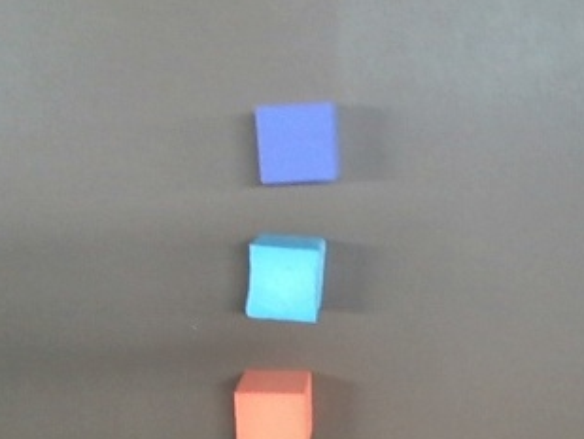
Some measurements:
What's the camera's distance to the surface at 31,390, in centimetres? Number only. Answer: 72.1
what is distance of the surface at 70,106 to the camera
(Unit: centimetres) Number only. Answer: 67.1
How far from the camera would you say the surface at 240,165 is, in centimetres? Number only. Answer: 65.9
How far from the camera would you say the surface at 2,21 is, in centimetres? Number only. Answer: 66.8
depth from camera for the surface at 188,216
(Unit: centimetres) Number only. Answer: 67.3
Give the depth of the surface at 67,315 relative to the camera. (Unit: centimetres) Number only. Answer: 70.3
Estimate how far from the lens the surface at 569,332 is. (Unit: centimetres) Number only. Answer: 63.9
